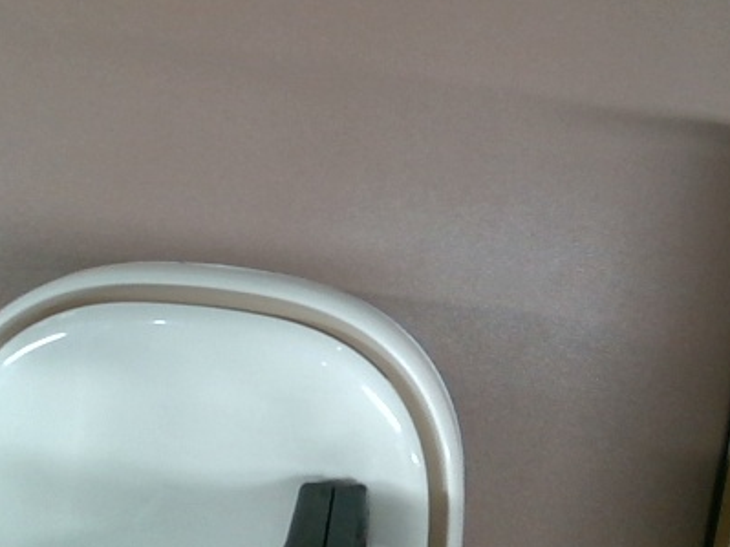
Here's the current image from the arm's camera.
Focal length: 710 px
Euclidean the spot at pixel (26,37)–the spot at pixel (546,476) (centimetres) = 29.4
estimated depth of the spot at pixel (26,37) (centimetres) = 30.6
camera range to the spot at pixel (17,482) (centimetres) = 16.9
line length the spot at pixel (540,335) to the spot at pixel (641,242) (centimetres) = 6.0
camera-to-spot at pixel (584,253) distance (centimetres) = 30.4
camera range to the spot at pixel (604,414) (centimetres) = 30.3
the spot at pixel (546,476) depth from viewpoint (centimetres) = 30.2
